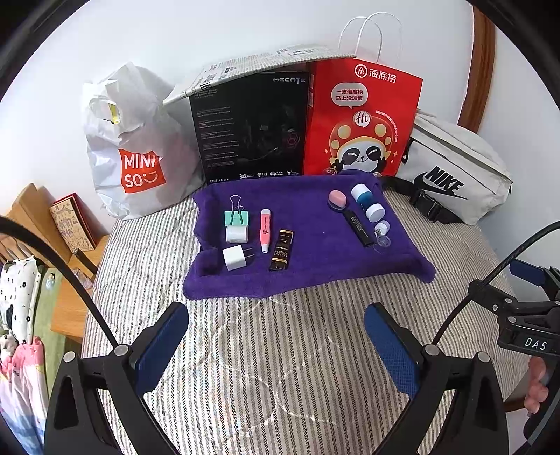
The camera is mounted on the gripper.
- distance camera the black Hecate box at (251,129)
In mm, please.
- ~353 millimeters.
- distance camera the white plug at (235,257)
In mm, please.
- ~298 millimeters.
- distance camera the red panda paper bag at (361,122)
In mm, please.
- ~341 millimeters.
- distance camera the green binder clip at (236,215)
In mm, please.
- ~359 millimeters.
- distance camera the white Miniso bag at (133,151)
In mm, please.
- ~254 millimeters.
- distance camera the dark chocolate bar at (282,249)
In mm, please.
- ~322 millimeters.
